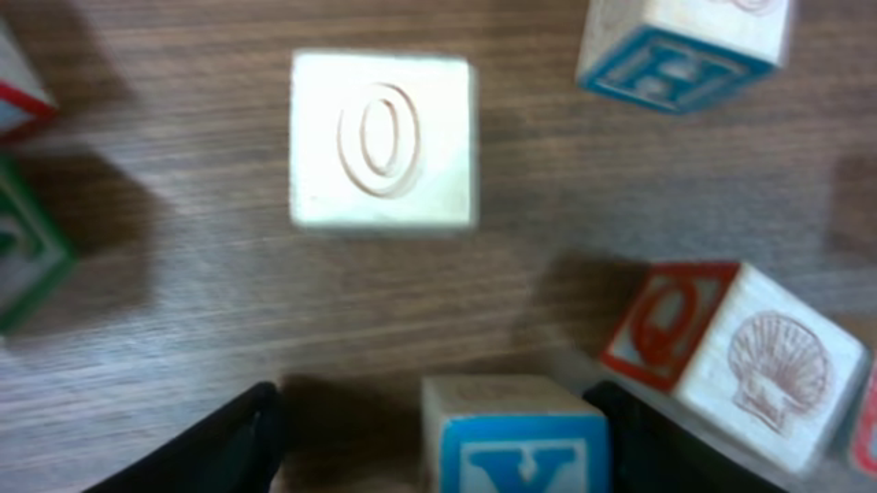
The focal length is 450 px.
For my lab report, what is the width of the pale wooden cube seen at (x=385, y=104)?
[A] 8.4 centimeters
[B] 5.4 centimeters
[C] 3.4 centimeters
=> [C] 3.4 centimeters
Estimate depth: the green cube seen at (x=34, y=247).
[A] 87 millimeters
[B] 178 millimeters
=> [A] 87 millimeters
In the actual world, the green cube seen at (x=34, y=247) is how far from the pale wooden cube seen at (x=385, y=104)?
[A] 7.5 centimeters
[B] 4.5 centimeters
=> [A] 7.5 centimeters
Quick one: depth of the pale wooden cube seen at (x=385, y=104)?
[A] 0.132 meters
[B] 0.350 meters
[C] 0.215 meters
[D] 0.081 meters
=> [D] 0.081 meters
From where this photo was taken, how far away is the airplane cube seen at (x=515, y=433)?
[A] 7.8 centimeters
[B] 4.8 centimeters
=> [A] 7.8 centimeters
